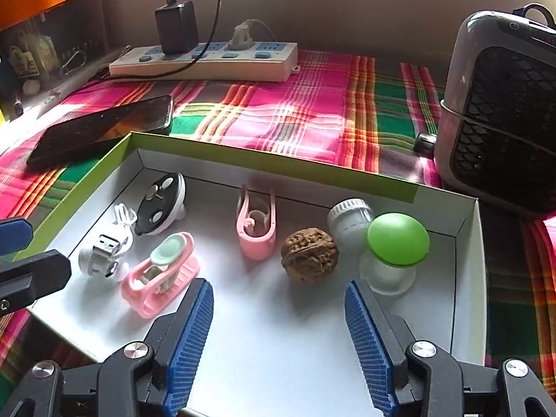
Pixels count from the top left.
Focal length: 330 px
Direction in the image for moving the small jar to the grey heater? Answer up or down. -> Up
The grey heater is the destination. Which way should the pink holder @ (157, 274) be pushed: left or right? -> Right
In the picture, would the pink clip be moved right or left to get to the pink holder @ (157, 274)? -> Left
